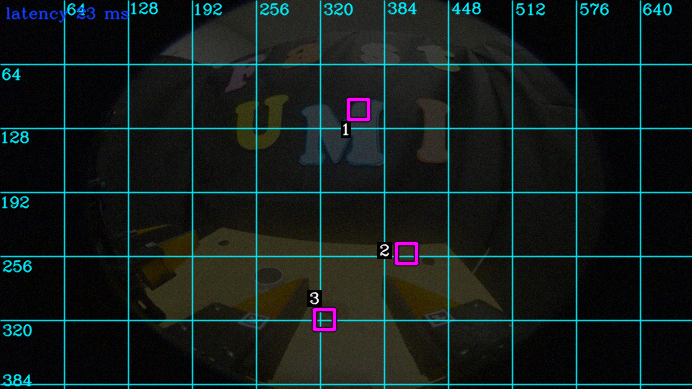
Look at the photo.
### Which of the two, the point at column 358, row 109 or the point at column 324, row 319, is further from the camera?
the point at column 358, row 109

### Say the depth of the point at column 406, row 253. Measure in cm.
65.5 centimeters

